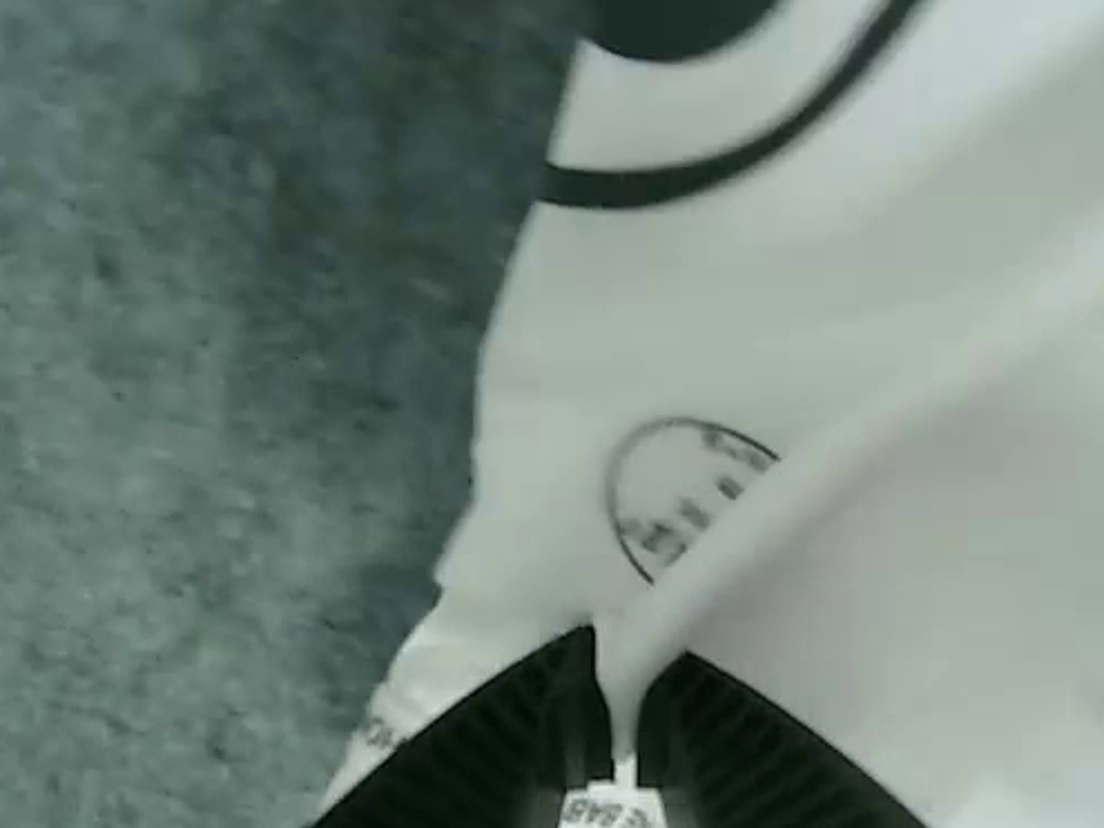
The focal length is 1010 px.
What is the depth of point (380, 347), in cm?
14.6
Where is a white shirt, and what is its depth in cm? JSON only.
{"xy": [1038, 391], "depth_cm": 14.0}
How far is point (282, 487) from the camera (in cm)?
15.5
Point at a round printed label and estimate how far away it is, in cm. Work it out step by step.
Position in the image: (683, 494)
Opposite edges: (614, 535), (723, 426)
Apparent size = √((723 − 614)² + (535 − 426)²) = 154 px
Real size ≈ 2.3 cm
Distance from the camera = focal length × real size ÷ apparent size = 1010 × 2.3 ÷ 154 = 15.1 cm
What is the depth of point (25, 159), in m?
0.143
